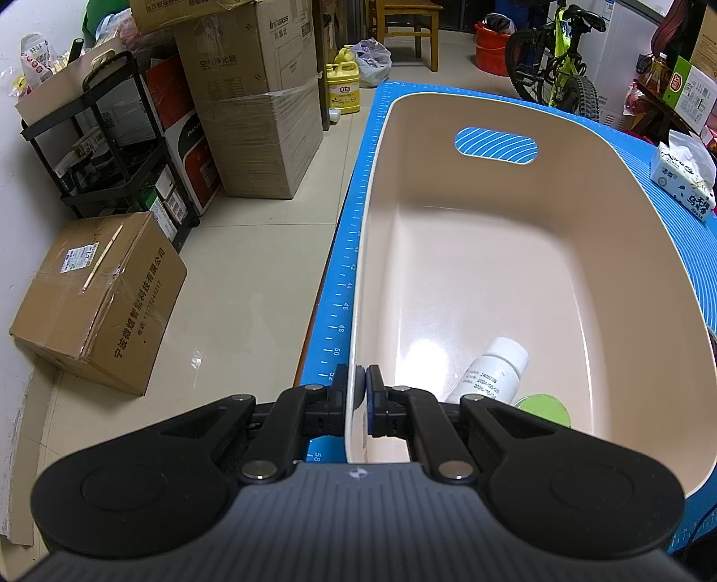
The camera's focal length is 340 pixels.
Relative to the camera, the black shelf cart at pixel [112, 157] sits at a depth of 0.630 m.
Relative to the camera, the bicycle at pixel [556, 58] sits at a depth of 0.719 m.
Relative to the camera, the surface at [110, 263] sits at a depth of 0.601 m.
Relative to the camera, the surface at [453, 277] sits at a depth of 0.273 m.
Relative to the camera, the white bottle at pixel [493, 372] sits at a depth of 0.194 m.
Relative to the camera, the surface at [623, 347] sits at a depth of 0.194 m.
